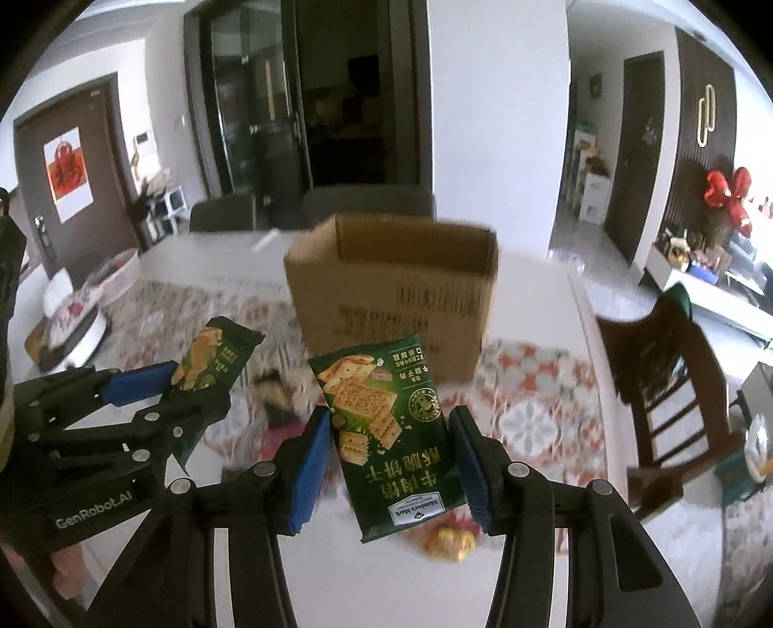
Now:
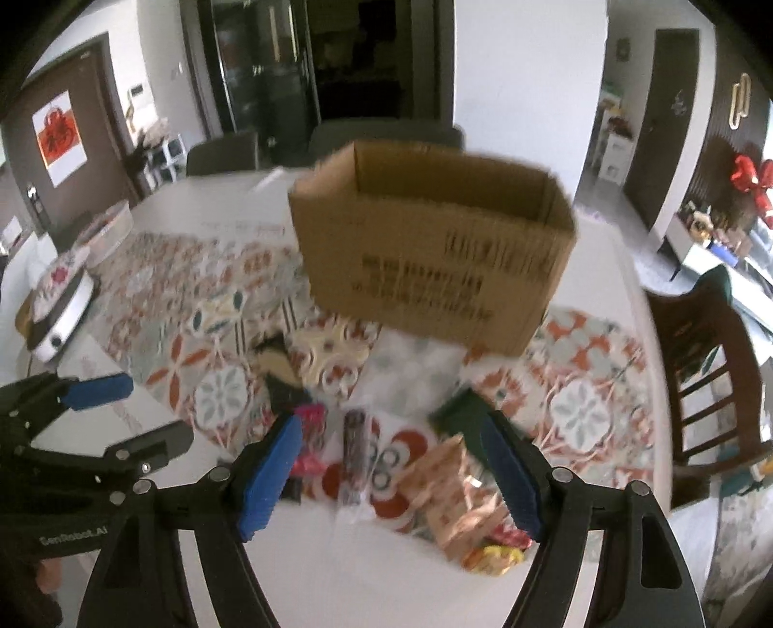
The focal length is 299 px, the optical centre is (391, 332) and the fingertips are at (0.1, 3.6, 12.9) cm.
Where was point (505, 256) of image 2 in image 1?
[441, 301]
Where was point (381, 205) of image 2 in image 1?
[352, 267]
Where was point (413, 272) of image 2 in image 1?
[377, 317]
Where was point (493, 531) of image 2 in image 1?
[446, 517]
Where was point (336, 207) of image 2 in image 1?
[320, 270]
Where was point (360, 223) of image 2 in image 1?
[337, 282]
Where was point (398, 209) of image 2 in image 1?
[364, 270]
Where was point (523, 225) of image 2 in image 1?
[451, 275]
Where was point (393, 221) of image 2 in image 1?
[361, 278]
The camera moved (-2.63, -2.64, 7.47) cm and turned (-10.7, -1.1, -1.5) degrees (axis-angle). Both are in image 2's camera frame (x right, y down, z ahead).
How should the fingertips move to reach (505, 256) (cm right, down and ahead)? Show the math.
In image 1: (441, 301)
Lens distortion: too large to triangulate
Estimated depth ≈ 19.8 cm
Right of the camera ≈ 8.2 cm
Down from the camera ≈ -5.4 cm
From the fingertips = (right, down, depth) − fingertips = (8.2, -5.4, 19.8) − (0.1, 3.6, 12.9) = (8.1, -9.0, 6.9) cm
Would the fingertips close on that exact spot? no
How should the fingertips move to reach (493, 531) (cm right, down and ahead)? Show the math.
In image 1: (446, 517)
Lens distortion: too large to triangulate
Estimated depth ≈ 17.7 cm
Right of the camera ≈ 7.6 cm
Down from the camera ≈ 14.8 cm
From the fingertips = (right, down, depth) − fingertips = (7.6, 14.8, 17.7) − (0.1, 3.6, 12.9) = (7.5, 11.2, 4.8) cm
Would the fingertips close on that exact spot? no
